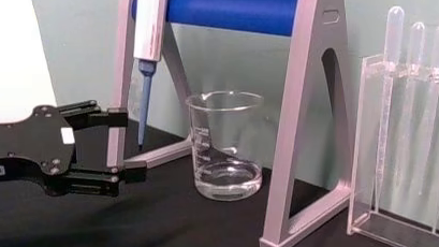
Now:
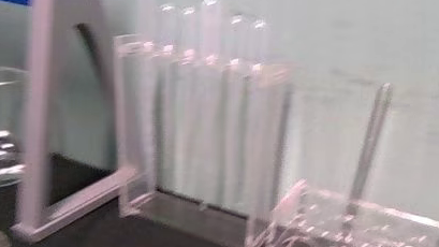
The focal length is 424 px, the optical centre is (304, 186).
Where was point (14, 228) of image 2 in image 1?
[261, 240]
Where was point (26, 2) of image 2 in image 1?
[289, 33]
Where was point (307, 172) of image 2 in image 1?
out of view
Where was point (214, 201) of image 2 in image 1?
[434, 223]
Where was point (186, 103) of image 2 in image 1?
[416, 122]
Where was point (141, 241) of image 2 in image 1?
out of view
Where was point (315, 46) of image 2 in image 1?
out of view
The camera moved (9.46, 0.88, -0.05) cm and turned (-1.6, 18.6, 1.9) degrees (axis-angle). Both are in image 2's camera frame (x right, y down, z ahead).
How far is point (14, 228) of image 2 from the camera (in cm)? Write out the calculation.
In image 1: (261, 240)
Lens distortion: small
With the camera's turn undone = (261, 240) rotated by (1.6, -18.6, -1.9) degrees = (114, 236)
Disparity in x = 114 - 14 = 100 px
Pixels from centre = 114 - 304 = -190 px
Depth = (focal length * move right - pixels from centre * move ahead) / disparity = (424 * 9.46 - (-190) * (-0.05)) / 100 = (4011.04 - 9.5) / 100 = 4001.54 / 100 = 40.0 cm
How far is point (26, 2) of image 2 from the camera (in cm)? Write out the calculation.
In image 1: (289, 33)
Lens distortion: small
With the camera's turn undone = (289, 33) rotated by (1.6, -18.6, -1.9) degrees = (138, 11)
Disparity in x = 138 - 26 = 112 px
Pixels from centre = 138 - 304 = -166 px
Depth = (focal length * move right - pixels from centre * move ahead) / disparity = (424 * 9.46 - (-166) * (-0.05)) / 112 = (4011.04 - 8.3) / 112 = 4002.74 / 112 = 35.7 cm
